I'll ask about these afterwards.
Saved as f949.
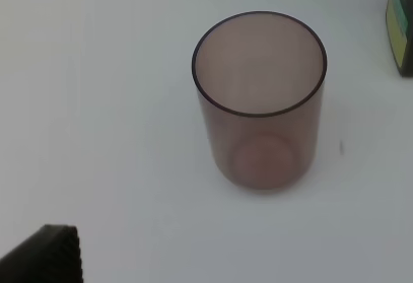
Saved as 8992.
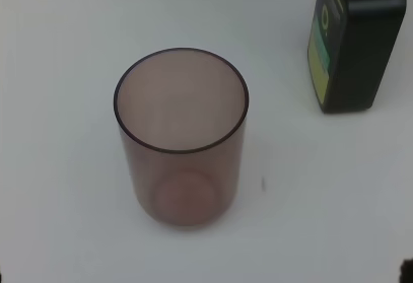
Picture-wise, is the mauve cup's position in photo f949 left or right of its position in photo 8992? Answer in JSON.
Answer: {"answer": "right"}
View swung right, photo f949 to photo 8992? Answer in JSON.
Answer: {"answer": "yes"}
